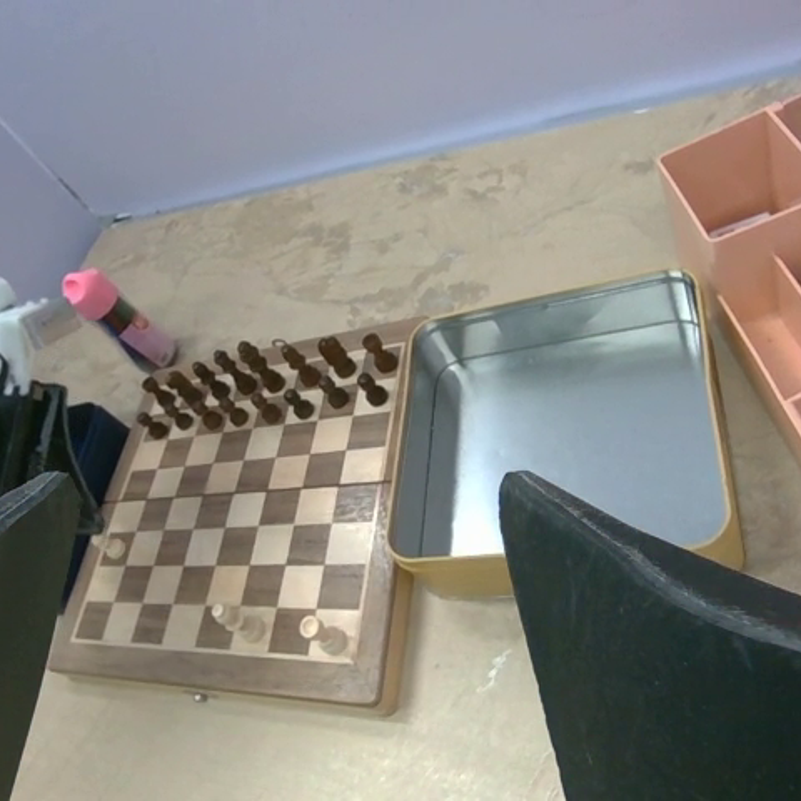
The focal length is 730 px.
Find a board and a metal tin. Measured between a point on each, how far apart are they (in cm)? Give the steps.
Board: pixel (242, 504), depth ~ 54.5 cm
Metal tin: pixel (558, 387), depth ~ 48.6 cm
Difference in the image plane ~ 23.2 cm
Depth difference = 54.5 - 48.6 = 5.9 cm
Straight-line distance = sqrt(difference in the image plane**2 + depth difference**2) = sqrt(23.2**2 + 5.9**2) = 23.9 cm
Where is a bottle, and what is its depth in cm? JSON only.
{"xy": [90, 292], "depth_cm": 65.6}
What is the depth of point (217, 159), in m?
0.86
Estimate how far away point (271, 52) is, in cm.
70.7
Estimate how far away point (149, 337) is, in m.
0.71
